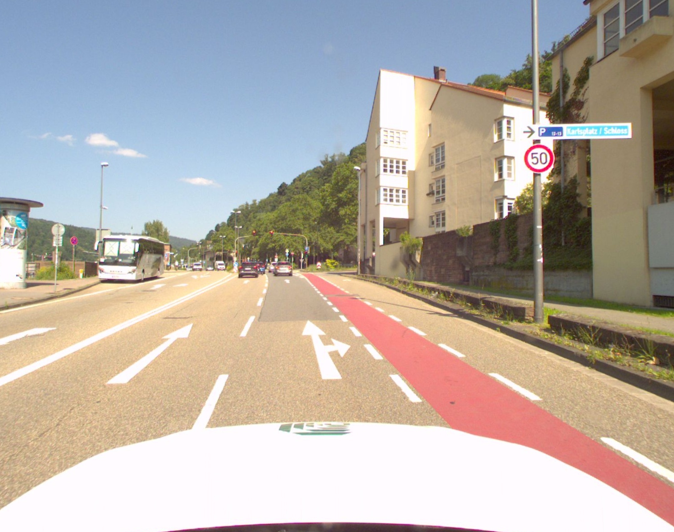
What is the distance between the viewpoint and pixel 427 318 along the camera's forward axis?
11.3 meters

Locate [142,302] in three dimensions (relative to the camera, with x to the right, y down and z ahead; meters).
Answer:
(-7.54, 1.37, 16.35)

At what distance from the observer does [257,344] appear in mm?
7849

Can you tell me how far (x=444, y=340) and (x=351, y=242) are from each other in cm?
5586

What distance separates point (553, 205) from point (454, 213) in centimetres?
1820

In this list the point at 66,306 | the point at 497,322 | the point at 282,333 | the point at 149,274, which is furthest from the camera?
the point at 149,274

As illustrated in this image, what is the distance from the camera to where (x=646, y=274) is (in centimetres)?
1196

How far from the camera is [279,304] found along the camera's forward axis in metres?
15.2

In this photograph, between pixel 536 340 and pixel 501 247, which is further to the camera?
pixel 501 247

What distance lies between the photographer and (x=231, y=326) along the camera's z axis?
9778 millimetres

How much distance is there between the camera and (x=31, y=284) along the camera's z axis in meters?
24.0

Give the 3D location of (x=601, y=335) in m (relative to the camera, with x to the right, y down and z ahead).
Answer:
(3.91, 1.01, 6.82)

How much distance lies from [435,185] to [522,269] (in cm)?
2097

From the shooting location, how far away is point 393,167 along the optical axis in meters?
44.0

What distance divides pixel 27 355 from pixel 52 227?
50.1ft

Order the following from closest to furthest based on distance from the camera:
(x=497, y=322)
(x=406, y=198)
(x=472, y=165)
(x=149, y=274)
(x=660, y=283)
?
1. (x=497, y=322)
2. (x=660, y=283)
3. (x=472, y=165)
4. (x=149, y=274)
5. (x=406, y=198)

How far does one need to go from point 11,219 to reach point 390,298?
59.7 ft

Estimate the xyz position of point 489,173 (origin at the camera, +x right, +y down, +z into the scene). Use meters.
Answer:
(10.42, -6.34, 30.89)

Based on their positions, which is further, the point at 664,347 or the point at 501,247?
the point at 501,247

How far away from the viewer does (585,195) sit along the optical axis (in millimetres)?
15855

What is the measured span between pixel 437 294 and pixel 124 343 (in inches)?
430

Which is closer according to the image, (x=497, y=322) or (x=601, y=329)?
(x=601, y=329)

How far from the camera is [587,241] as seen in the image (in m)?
15.2
